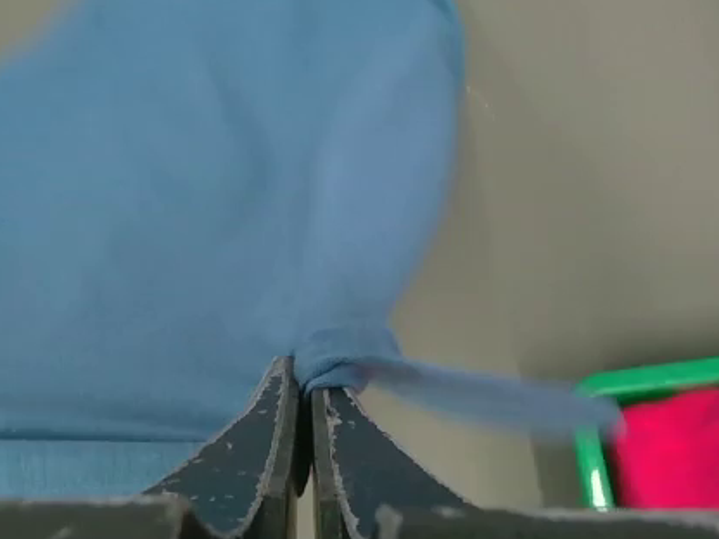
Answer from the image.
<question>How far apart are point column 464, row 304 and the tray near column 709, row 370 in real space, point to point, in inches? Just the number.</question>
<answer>5.4</answer>
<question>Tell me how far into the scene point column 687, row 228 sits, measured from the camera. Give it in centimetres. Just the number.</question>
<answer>42.4</answer>
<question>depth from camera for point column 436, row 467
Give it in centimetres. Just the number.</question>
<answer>39.7</answer>
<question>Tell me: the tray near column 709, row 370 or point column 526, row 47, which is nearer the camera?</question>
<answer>tray near column 709, row 370</answer>
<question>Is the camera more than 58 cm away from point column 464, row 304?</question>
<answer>Nope</answer>
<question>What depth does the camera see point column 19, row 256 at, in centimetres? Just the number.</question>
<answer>41.8</answer>
